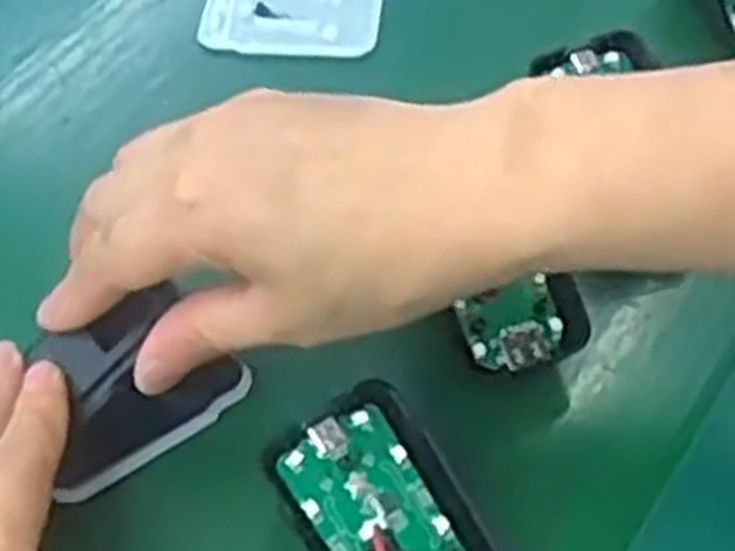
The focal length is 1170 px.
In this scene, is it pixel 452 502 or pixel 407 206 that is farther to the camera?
pixel 452 502

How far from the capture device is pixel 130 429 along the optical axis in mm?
355

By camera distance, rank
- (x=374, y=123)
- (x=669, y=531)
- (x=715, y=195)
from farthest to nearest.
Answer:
(x=669, y=531) → (x=374, y=123) → (x=715, y=195)

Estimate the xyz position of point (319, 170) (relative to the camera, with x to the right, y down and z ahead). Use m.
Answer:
(-0.012, -0.025, 0.282)

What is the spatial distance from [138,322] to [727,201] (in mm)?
166

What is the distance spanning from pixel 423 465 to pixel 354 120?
3.74 inches

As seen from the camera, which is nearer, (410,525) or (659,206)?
(659,206)

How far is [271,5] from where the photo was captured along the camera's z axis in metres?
0.46

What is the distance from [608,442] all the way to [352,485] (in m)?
0.11

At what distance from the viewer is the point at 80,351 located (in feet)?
1.11

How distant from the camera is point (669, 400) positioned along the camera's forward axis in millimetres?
385

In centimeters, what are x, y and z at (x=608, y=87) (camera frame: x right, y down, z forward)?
(5.9, -4.6, 28.8)

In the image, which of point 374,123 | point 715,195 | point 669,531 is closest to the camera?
point 715,195

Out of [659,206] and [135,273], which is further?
[135,273]

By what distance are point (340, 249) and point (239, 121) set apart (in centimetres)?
4.8

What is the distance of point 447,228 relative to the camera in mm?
272

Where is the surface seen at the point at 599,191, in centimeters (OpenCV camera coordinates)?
(5.3, -1.9, 26.7)

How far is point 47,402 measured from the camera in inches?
12.80

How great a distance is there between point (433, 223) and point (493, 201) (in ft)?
0.05

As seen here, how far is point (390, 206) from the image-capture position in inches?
10.70

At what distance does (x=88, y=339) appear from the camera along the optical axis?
0.34 m

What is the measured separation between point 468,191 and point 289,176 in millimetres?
44

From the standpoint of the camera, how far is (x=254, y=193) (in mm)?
281
